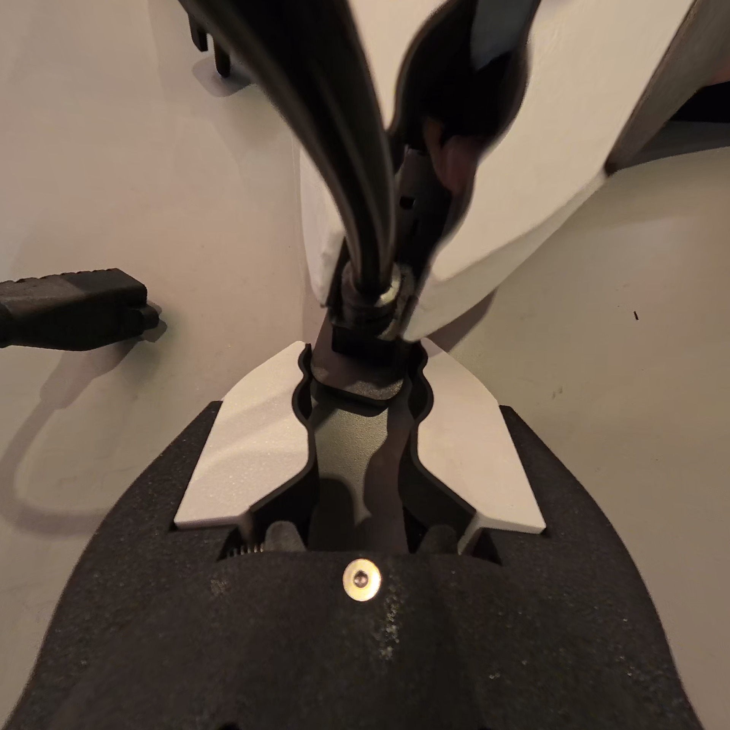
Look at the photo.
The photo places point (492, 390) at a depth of 143 mm.
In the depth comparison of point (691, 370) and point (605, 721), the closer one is point (605, 721).
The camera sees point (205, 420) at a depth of 85 mm.
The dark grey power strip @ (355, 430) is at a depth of 138 mm.
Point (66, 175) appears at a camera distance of 169 mm.
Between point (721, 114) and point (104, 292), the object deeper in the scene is point (721, 114).
